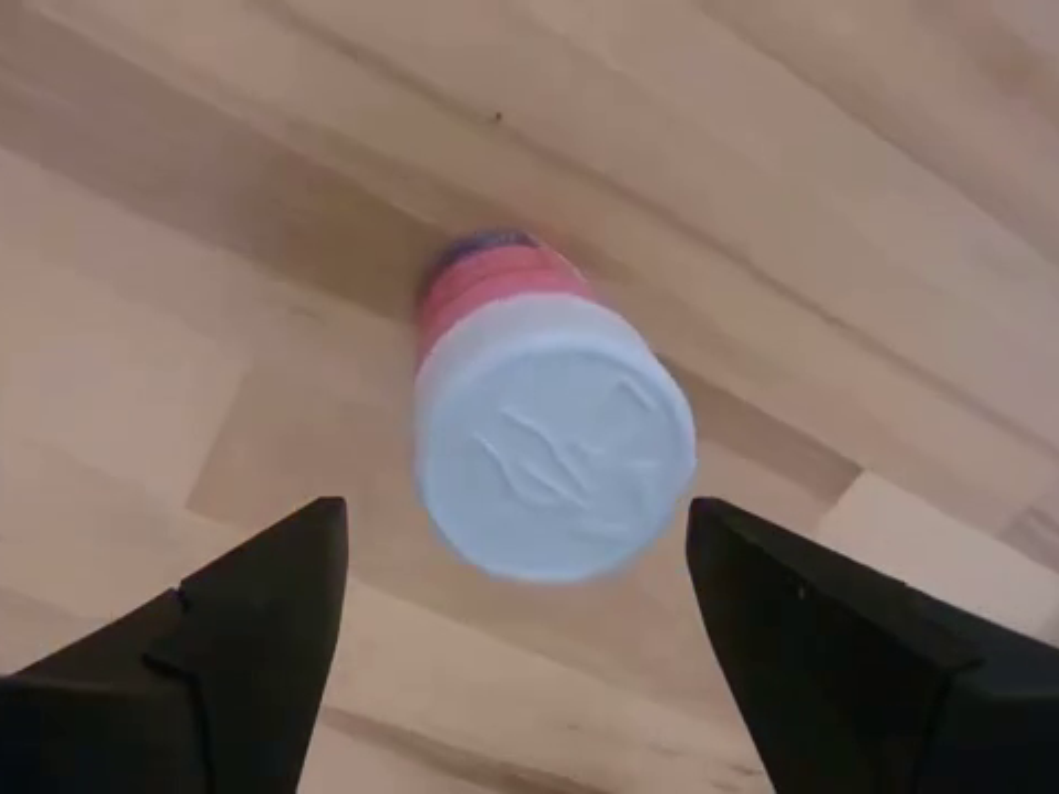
Q1. For a 2.9 in opening, is the white cap narrow enough? Reply YES or NO.
A1. YES.

